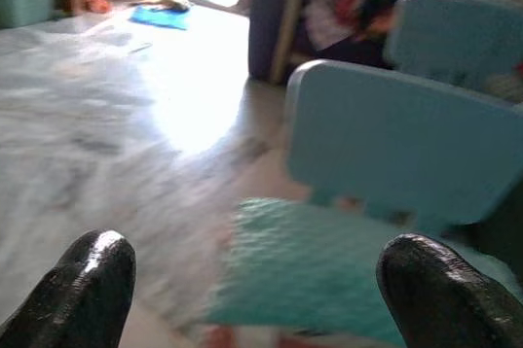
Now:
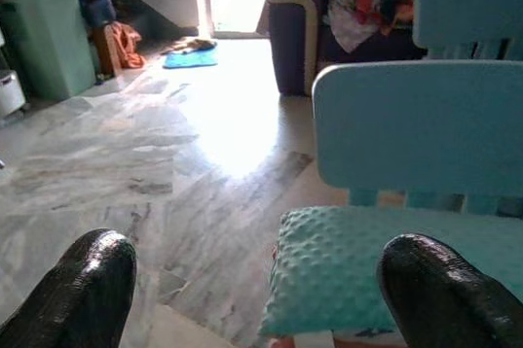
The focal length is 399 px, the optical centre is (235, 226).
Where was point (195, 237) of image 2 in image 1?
[137, 207]
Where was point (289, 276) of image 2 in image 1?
[241, 266]
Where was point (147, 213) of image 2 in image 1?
[90, 172]
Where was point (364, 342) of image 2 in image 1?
[300, 341]
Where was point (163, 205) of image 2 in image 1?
[108, 167]
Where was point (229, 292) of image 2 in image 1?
[165, 268]
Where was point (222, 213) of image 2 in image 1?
[169, 186]
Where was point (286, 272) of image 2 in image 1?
[238, 262]
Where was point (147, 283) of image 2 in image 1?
hidden
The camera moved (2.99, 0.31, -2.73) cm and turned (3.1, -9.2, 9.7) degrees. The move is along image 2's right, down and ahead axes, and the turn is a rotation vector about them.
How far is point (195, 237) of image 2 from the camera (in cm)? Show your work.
In image 1: (137, 207)
Lens distortion: small
Corrected for the turn = (137, 207) rotated by (-3.1, 9.2, -9.7) degrees = (203, 240)
Shift in x = 203 − 195 = 8 px, too small to triangulate
Depth by eye ≈ 132.6 cm
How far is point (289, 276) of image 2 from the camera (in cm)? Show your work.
In image 1: (241, 266)
Lens distortion: small
Corrected for the turn = (241, 266) rotated by (-3.1, 9.2, -9.7) degrees = (315, 282)
Shift in x = 315 − 289 = 26 px
Pixels from centre = 315 − 235 = 80 px
Depth = (focal length × move right − pixels from centre × move ahead) / shift = (399 × 2.99 − 80 × (-2.73)) / 26 = (1193.01 − (-218.4)) / 26 = 1411.41 / 26 = 54.3 cm
